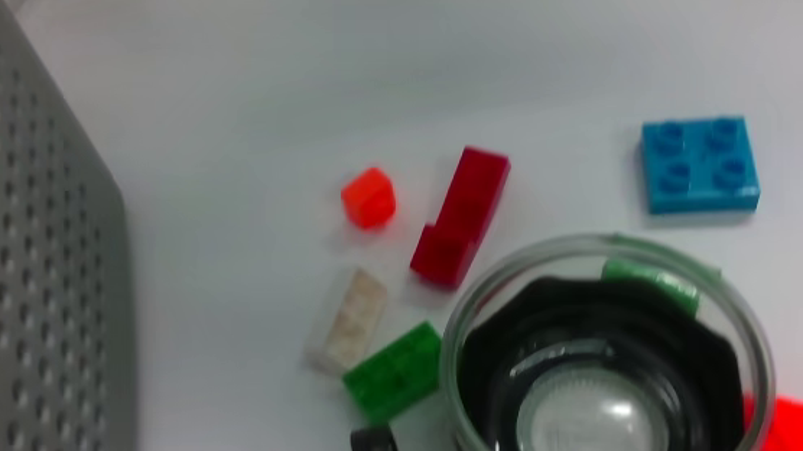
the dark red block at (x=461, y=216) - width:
0.017 meters
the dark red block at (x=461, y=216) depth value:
0.288 meters
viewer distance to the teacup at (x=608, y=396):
0.254 meters
